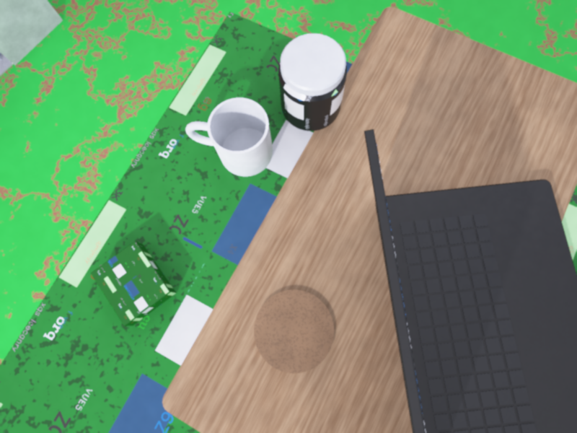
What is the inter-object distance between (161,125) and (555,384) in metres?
0.600

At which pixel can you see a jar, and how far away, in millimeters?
(311,81), 457 millimeters

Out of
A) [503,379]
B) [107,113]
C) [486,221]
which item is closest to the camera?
[503,379]

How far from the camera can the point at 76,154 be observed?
5.199 feet

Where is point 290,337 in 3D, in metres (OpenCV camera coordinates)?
(0.002, 0.149, 0.483)

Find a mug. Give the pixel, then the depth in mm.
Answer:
(237, 135), 552 mm

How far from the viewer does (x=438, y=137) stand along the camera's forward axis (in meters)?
0.547

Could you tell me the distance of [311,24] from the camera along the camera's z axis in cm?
170.5

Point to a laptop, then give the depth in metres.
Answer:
(481, 305), 0.478 metres

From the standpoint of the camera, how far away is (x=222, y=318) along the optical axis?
495 millimetres

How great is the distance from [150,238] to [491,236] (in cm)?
44.4

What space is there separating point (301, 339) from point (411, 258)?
0.561ft

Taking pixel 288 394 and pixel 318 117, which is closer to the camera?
pixel 288 394

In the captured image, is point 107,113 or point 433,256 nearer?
point 433,256

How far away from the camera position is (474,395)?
453mm

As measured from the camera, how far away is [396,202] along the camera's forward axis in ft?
1.683

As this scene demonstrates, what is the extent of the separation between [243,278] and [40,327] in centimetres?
26.6

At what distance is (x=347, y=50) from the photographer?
1669mm

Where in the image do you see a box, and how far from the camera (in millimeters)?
(133, 283), 481 millimeters

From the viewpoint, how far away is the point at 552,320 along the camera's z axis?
18.56 inches

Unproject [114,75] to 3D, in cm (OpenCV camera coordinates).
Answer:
(-74.3, -60.2, 167.1)
